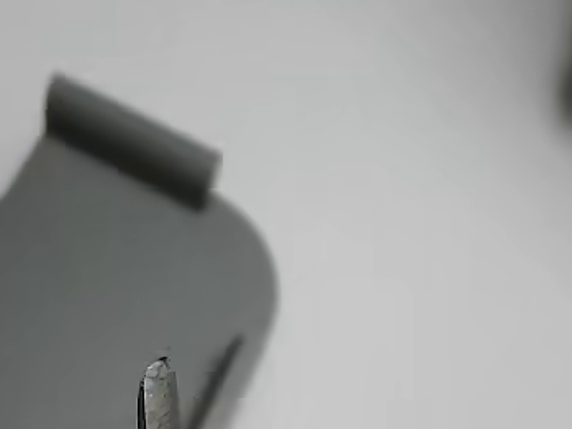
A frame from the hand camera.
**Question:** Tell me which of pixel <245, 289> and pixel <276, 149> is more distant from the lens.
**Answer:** pixel <276, 149>

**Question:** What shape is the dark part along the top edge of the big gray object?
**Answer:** It is shaped like a short cylinder.

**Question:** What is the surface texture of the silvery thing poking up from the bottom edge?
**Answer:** wrinkled and rough

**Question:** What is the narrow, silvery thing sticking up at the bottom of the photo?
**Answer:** a gripper finger

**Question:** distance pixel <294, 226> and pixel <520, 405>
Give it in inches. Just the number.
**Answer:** 4

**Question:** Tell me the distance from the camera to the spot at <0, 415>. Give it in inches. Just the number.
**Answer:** 11

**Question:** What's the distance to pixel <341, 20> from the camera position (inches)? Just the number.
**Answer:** 17

